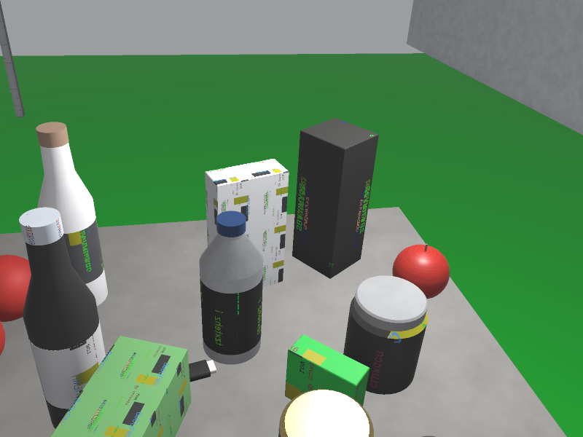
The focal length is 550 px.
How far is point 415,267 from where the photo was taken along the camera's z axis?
695mm

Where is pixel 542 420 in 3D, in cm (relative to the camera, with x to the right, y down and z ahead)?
(26.3, 21.2, 57.5)

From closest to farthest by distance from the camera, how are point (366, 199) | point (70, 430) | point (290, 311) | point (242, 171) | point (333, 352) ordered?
point (70, 430), point (333, 352), point (242, 171), point (290, 311), point (366, 199)

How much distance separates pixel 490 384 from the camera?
61.3 cm

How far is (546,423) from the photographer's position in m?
0.572

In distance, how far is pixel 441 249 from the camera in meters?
2.419

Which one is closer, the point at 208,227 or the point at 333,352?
the point at 333,352

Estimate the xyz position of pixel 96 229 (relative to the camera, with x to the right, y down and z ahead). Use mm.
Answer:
(-232, 13, 652)

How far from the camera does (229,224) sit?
1.789 feet

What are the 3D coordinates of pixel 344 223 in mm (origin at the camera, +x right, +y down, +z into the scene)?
(70, 7, 726)

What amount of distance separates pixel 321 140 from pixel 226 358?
283mm

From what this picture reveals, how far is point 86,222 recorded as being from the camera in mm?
628

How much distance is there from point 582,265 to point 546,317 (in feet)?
1.506

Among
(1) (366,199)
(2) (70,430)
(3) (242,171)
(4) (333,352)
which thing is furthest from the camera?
(1) (366,199)

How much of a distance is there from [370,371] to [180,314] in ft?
0.823

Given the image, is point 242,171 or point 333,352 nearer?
point 333,352

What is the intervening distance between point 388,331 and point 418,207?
225.3cm

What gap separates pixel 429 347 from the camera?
2.158 feet

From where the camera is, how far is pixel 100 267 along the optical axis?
0.676 m

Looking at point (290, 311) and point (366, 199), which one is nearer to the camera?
point (290, 311)

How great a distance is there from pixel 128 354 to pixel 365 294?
24.1 cm

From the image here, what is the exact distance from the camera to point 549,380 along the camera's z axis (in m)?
1.801

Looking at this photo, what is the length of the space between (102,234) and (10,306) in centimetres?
21.8
